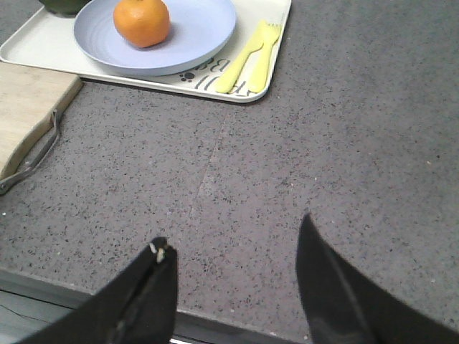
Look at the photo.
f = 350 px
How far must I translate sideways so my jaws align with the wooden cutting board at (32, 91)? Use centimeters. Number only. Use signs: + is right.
-24.0

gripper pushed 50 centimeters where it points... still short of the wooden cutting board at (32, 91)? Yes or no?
no

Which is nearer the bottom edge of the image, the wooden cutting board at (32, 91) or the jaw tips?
the jaw tips

